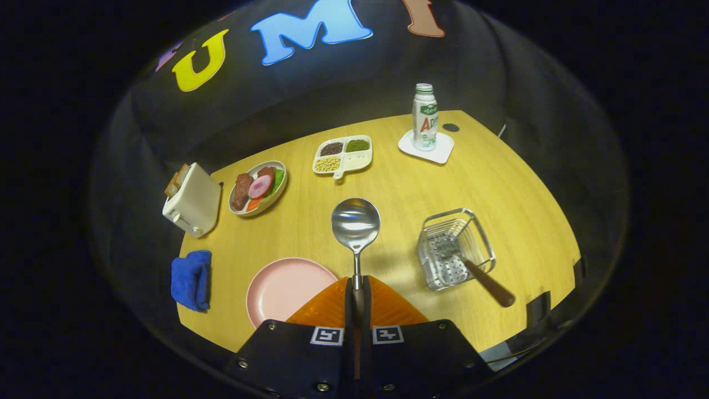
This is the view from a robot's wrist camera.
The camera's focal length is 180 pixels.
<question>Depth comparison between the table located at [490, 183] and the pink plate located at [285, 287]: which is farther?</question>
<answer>the table</answer>
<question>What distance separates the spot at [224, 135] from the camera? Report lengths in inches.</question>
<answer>around 21.0 inches</answer>
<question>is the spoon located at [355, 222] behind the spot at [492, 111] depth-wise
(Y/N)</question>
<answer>N</answer>
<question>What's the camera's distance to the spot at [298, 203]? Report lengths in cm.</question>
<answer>around 39.9 centimeters</answer>
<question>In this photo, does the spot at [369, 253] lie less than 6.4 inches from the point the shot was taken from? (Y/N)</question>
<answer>N</answer>
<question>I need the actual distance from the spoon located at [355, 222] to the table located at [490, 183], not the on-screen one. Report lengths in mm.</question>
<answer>around 348 millimeters</answer>
